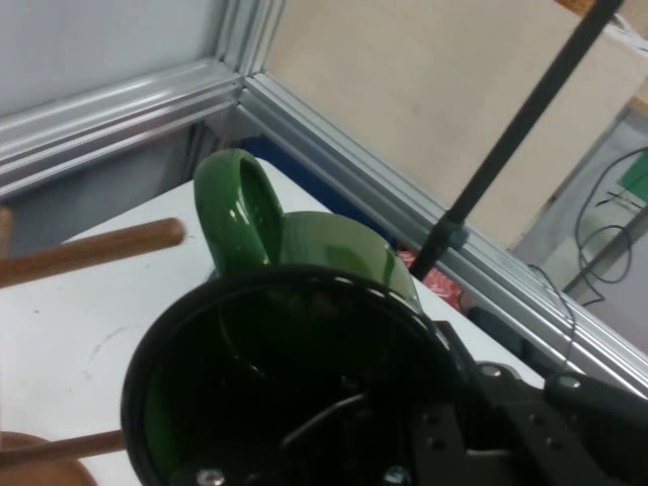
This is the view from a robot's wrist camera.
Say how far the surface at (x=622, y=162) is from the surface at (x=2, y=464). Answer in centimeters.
~88.0 cm
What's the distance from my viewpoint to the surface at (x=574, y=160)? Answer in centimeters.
~85.2 cm
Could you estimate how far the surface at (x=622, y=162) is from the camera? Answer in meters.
~0.907 m
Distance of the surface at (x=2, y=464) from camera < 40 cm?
yep
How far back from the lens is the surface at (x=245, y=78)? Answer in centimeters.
~95.7 cm
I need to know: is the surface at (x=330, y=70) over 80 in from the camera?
nope
